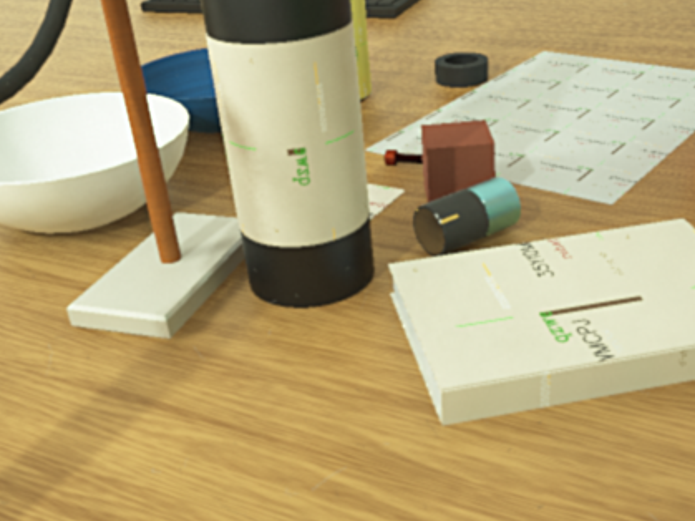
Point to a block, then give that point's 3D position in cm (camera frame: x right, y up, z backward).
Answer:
[456,156], at (7.2, 6.8, -58.6)

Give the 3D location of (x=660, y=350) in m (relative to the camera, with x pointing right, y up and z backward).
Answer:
(0.146, -0.042, -0.407)

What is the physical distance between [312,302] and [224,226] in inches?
4.05

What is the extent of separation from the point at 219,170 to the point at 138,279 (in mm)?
196

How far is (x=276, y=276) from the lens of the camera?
0.503 metres

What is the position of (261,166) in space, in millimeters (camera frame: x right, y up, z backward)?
(-45, 49, -471)

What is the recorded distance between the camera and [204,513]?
0.371 metres

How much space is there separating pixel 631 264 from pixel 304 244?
0.178 m

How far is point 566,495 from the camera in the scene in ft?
1.177

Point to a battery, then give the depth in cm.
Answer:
(466, 216), 53.6 cm

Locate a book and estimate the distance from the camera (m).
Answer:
[584, 319], 0.435 m

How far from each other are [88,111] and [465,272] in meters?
0.366

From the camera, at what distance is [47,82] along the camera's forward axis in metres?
0.956

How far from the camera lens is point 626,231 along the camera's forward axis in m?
0.512

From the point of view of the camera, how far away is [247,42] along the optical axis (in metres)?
0.439

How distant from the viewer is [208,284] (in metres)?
0.524

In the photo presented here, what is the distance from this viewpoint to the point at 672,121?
709 millimetres
